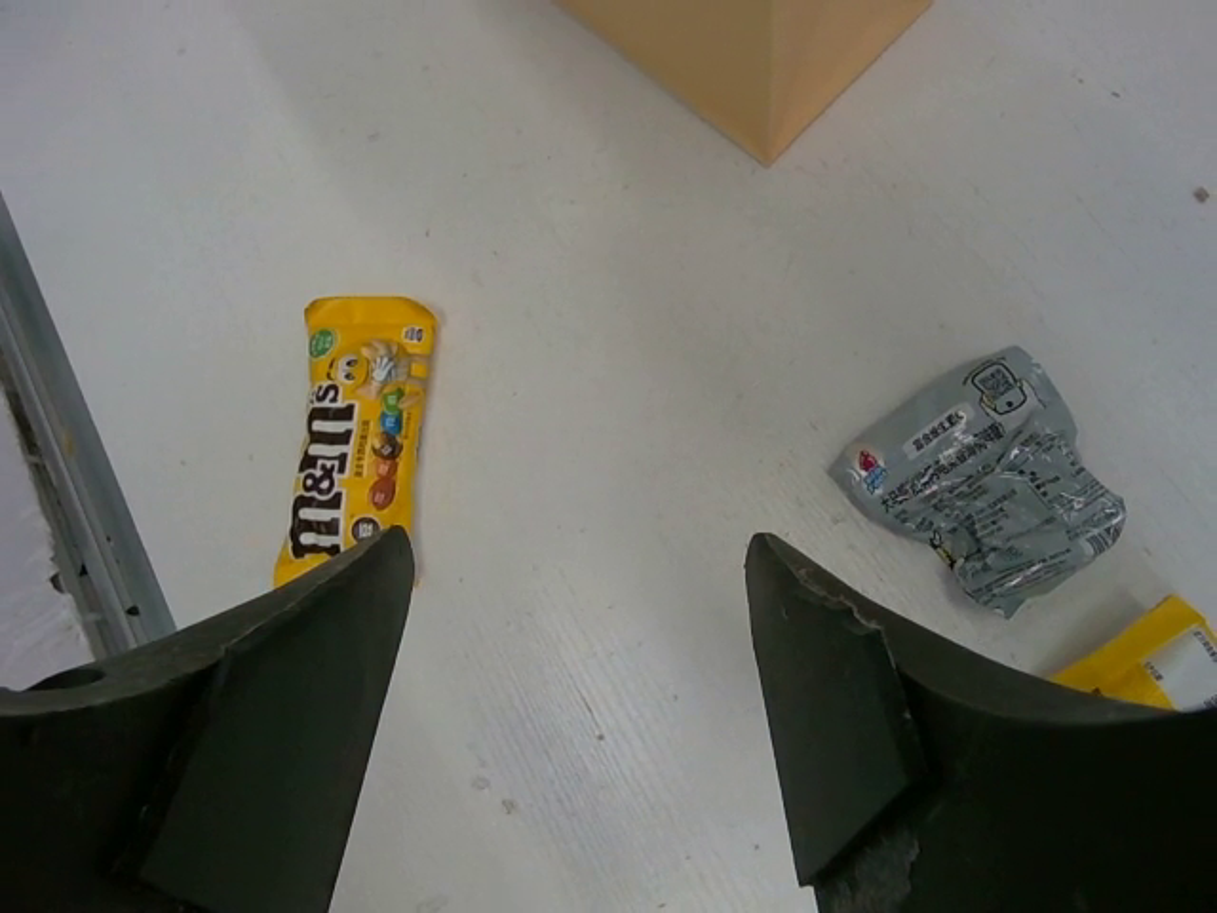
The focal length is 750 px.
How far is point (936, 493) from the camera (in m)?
0.280
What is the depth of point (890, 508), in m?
0.284
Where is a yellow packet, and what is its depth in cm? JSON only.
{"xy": [369, 343], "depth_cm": 33.9}
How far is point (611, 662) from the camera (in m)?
0.306
